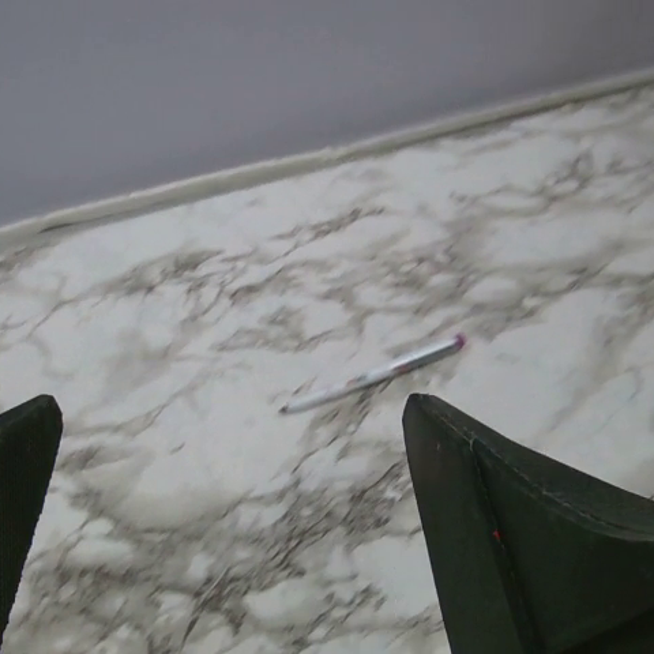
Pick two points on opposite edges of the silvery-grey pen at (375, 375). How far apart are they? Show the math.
Physical size ≈ 13.2 cm
Edges: (283, 413), (465, 339)
Size in the image = √((465 − 283)² + (413 − 339)²) = 196 px
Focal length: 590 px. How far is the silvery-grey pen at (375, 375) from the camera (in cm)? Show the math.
Depth = focal length × physical size / size in the image = 590 × 13.2 / 196 = 39.7 cm
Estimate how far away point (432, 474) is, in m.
0.127
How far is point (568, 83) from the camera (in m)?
0.628
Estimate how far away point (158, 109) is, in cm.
49.3
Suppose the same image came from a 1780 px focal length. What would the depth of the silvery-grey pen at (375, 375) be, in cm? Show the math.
Depth = focal length × physical size / size in the image = 1780 × 13.2 / 196 = 119.9 cm
